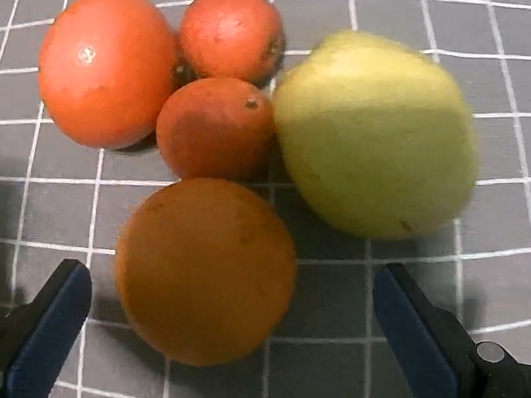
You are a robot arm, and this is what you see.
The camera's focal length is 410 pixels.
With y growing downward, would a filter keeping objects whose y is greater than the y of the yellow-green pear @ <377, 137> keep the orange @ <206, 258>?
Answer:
Yes.
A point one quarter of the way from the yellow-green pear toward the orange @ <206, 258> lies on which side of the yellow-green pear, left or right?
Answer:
Left.
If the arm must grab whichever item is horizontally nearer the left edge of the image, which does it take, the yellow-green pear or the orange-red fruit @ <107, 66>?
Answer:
The orange-red fruit.
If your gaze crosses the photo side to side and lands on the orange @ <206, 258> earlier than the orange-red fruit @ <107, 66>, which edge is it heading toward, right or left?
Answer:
Left.
